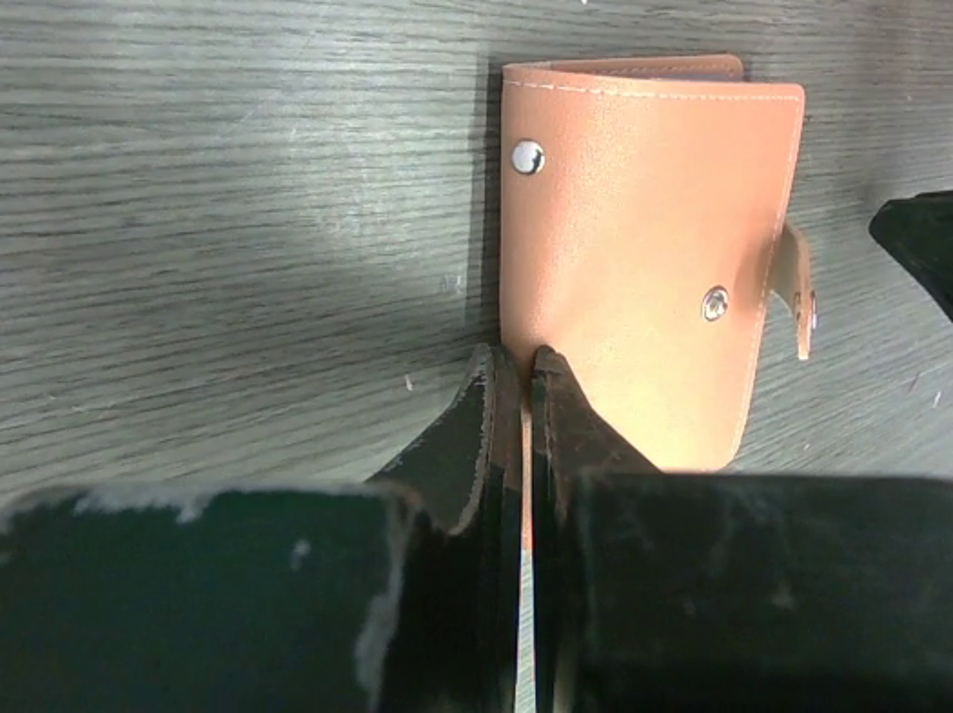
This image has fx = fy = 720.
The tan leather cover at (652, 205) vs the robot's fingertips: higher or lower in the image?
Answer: Higher.
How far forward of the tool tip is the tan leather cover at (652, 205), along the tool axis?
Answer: About 1.0 in.
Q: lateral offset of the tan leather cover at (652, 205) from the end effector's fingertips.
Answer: Right 1.1 in.
